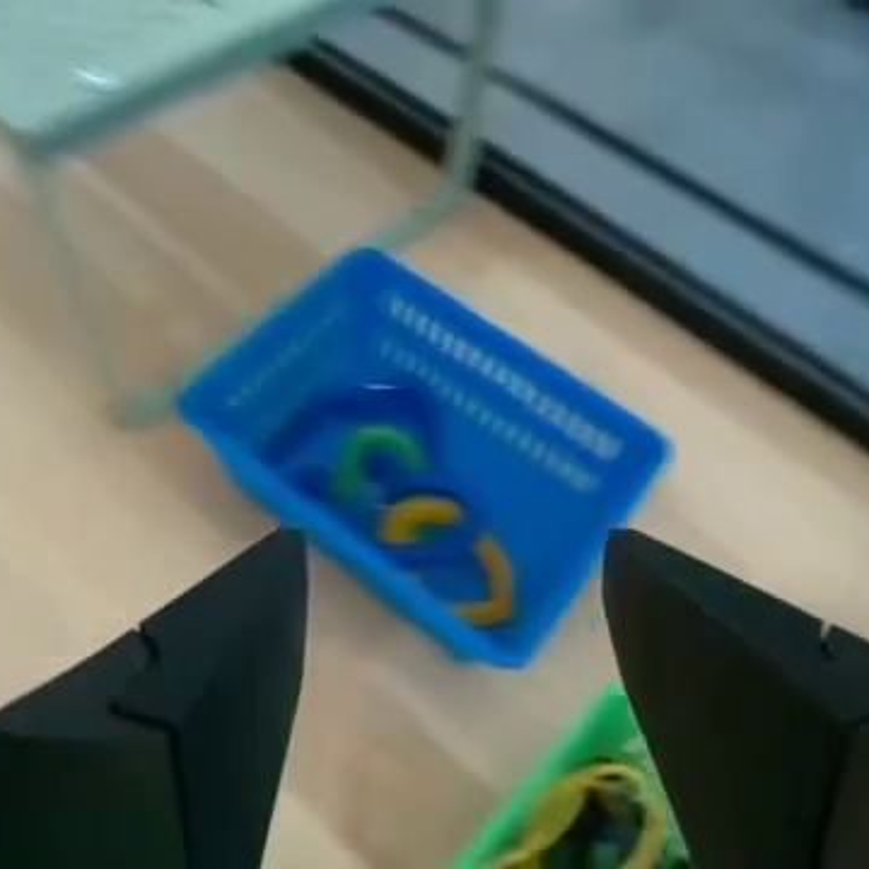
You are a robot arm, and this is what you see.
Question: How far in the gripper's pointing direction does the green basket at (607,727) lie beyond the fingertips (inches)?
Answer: 4.0 inches

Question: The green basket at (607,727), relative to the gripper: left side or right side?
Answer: right

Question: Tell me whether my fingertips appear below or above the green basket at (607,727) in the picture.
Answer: above

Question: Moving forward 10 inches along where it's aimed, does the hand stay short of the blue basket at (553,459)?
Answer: no

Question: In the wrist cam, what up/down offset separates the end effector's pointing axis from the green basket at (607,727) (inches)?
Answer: down by 4.6 inches

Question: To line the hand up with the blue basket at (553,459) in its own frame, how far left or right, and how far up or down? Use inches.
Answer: right by 2.3 inches, down by 2.9 inches

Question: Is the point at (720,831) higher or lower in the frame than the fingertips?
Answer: lower

